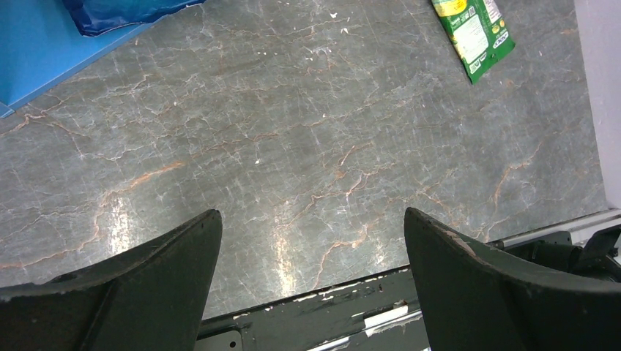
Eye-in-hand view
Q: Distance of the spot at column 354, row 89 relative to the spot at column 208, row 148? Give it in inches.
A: 8 in
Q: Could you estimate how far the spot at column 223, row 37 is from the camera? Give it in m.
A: 0.36 m
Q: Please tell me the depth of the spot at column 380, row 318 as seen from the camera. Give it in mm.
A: 410 mm
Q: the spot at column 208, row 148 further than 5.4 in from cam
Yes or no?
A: yes
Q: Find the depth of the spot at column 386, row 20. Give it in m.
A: 0.46 m
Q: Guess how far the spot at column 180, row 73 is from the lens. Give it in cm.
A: 34 cm
